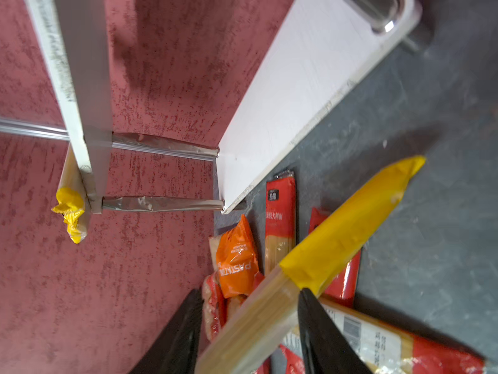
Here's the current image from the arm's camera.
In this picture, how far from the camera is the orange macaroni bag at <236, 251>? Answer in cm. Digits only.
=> 50.8
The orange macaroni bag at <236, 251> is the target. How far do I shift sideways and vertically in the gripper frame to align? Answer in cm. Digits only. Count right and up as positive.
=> -2.0, -28.2
